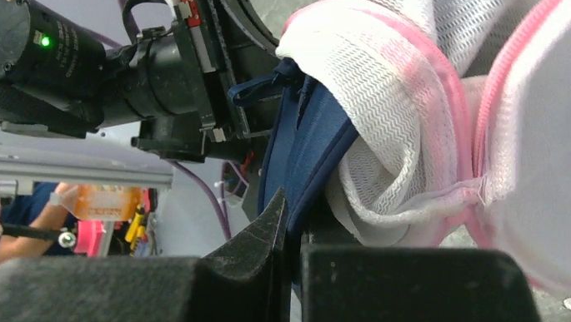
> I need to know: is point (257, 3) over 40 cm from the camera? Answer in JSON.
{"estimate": true}
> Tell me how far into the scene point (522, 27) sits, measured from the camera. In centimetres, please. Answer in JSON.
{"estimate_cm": 8.8}
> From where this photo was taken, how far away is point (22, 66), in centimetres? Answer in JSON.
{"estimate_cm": 19.9}
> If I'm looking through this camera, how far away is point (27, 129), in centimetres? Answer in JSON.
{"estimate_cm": 28.9}
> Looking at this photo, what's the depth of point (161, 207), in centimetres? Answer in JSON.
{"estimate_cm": 86.9}
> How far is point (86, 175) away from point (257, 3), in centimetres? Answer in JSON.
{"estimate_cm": 47.6}
